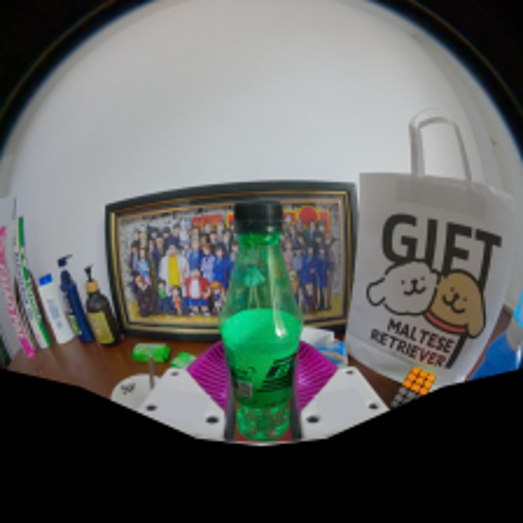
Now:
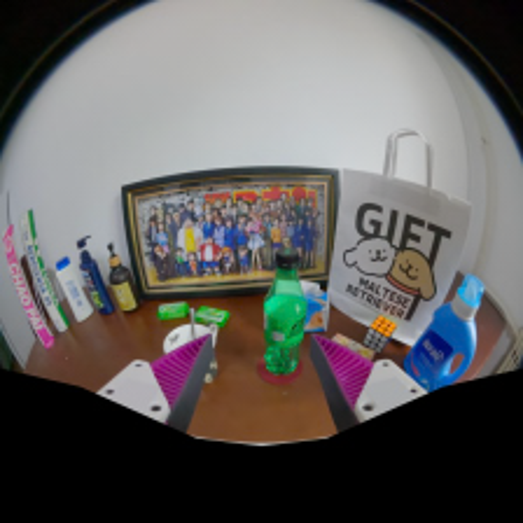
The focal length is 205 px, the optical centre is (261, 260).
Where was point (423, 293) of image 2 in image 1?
[471, 328]
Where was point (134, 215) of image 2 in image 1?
[116, 239]
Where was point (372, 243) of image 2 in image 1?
[405, 271]
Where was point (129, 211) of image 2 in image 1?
[111, 233]
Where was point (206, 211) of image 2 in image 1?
[193, 237]
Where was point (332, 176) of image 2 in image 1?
[348, 192]
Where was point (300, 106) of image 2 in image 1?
[304, 113]
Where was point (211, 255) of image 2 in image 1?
[198, 291]
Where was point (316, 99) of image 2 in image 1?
[322, 106]
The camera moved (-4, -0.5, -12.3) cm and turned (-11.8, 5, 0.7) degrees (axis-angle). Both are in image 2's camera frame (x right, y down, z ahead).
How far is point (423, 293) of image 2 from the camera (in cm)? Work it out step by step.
Match in image 1: (471, 328)
Lens distortion: too large to triangulate
Estimated depth ≈ 31.6 cm
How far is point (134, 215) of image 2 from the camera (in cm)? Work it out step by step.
Match in image 1: (116, 239)
Lens distortion: too large to triangulate
Estimated depth ≈ 48.7 cm
